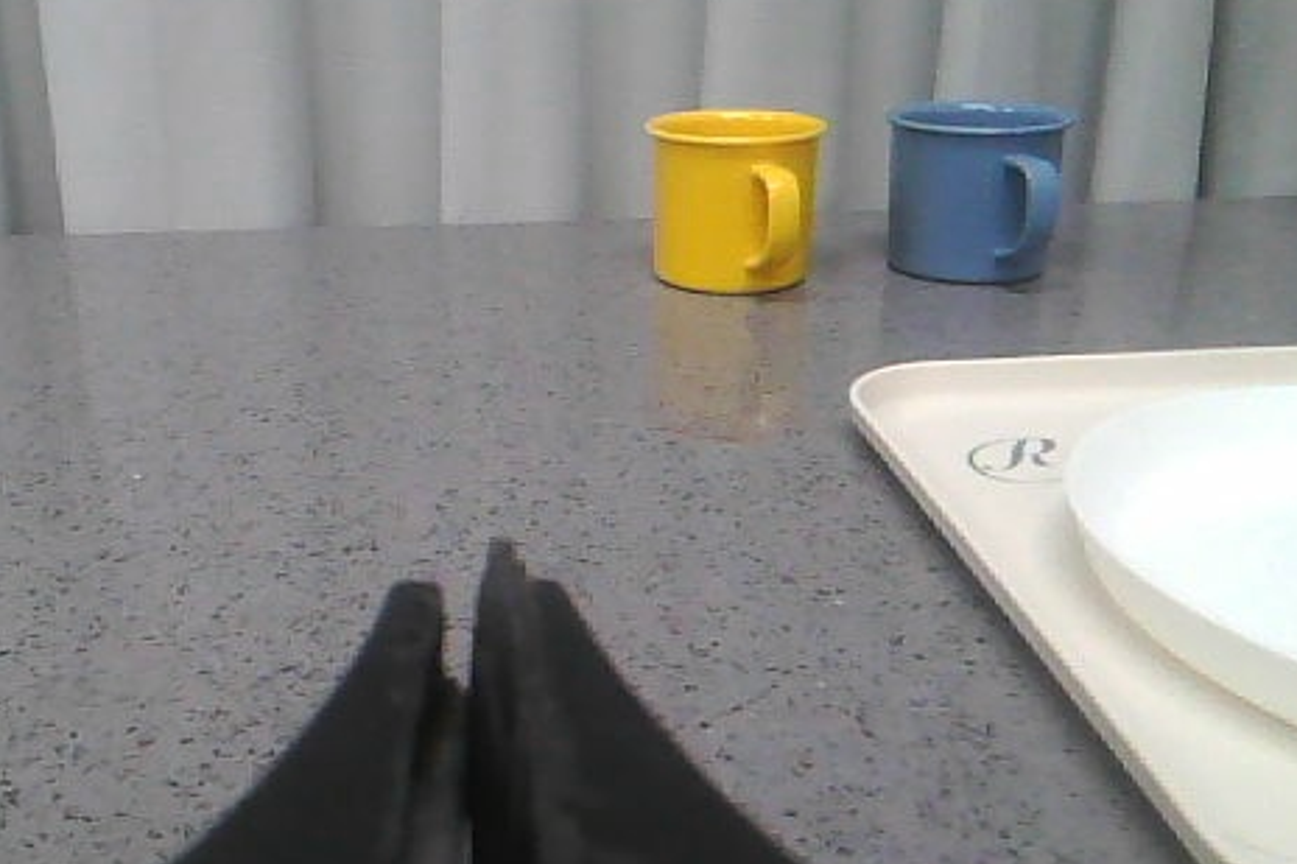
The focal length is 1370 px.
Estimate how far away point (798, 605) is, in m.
0.326
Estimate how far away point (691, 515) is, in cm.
37.4
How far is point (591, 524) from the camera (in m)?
0.370
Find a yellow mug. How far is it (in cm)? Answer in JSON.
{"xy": [733, 169], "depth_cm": 55.2}
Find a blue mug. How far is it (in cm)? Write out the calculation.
Pixel: (974, 163)
Endpoints: (890, 191), (1060, 191)
Apparent size = 1060 − 890 = 170 px
True size ≈ 7.2 cm
Distance = focal length × true size / apparent size = 1370 × 7.2 / 170 = 58.0 cm
